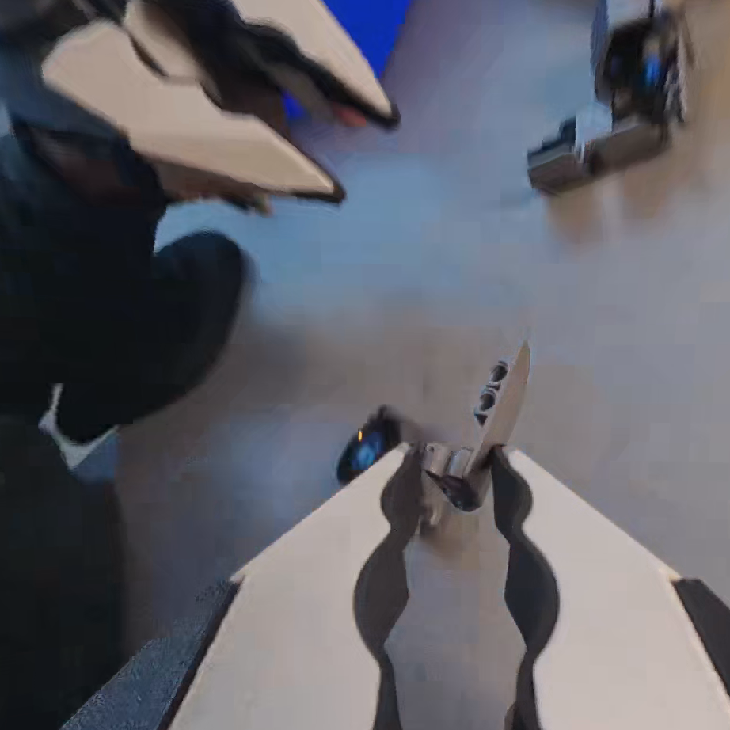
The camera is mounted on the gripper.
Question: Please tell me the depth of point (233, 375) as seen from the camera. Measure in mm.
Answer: about 389 millimeters

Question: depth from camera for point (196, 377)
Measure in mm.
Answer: about 409 millimeters

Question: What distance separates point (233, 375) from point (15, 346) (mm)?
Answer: about 140 millimeters

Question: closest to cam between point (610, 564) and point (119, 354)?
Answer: point (610, 564)

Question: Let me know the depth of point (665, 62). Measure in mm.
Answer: about 257 millimeters

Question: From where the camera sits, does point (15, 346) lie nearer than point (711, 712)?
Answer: nope

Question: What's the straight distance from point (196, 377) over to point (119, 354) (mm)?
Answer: about 64 millimeters

